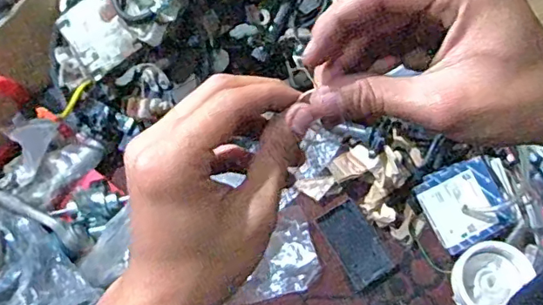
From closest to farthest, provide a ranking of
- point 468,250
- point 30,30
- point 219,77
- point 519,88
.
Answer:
point 519,88 → point 219,77 → point 468,250 → point 30,30

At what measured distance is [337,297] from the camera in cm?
73.9

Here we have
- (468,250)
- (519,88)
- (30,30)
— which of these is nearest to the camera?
(519,88)

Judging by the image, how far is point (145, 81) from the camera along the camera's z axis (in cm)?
76.6

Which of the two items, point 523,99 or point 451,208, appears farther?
point 451,208

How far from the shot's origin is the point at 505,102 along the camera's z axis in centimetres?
22.0

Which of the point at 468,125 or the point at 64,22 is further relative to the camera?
the point at 64,22

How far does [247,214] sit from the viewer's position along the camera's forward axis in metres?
0.229

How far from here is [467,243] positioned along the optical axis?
0.717 metres

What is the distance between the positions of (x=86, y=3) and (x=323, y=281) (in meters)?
0.541

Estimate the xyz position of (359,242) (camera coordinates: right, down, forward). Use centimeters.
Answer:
(13.1, 13.4, 76.1)

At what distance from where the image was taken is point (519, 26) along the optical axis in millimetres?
210

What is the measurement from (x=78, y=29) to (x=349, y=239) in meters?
0.512

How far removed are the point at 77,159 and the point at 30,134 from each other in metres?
0.074

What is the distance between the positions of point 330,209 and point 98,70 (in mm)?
407

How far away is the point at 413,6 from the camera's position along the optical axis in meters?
0.218

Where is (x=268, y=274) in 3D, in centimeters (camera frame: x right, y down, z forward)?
(-0.4, 18.0, 75.9)

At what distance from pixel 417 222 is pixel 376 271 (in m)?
0.094

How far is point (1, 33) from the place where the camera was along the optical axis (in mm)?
775

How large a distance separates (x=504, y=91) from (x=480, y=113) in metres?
0.013

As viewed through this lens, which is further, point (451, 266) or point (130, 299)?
point (451, 266)

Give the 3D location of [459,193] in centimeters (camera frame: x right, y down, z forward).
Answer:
(27.0, 5.9, 72.9)

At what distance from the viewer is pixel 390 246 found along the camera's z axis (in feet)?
2.485
